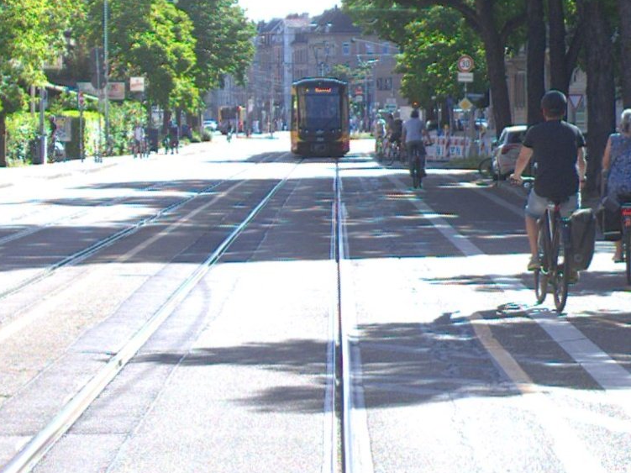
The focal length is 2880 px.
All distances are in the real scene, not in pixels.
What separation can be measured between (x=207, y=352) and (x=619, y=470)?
648 cm

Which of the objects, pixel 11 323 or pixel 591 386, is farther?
pixel 11 323

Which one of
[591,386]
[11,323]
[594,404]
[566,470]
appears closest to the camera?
[566,470]

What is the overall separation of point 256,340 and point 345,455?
6.44 m

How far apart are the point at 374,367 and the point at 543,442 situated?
13.1 feet

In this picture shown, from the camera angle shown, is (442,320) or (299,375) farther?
(442,320)

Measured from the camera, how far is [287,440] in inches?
521

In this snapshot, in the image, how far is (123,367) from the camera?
17.4 metres

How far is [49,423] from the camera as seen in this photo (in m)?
14.2

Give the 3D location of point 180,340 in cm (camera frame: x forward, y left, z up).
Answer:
(1941, 91, -69)

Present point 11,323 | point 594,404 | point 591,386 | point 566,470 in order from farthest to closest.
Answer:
point 11,323, point 591,386, point 594,404, point 566,470

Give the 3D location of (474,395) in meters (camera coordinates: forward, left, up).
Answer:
(15.49, -0.86, -0.85)

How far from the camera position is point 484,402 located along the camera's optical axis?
15543 mm

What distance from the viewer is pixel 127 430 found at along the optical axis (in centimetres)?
1371

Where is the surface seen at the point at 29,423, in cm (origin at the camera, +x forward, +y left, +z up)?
(1414, 140, -91)

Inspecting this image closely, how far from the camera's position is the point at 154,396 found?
1549 centimetres

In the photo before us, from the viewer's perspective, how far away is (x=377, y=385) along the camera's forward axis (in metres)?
16.1

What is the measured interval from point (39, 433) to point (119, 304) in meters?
9.21

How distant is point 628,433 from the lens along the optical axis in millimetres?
13573

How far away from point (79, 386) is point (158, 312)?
19.0ft

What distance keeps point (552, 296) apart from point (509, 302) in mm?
1272

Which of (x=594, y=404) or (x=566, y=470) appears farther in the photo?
(x=594, y=404)

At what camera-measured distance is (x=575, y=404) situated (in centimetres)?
1488
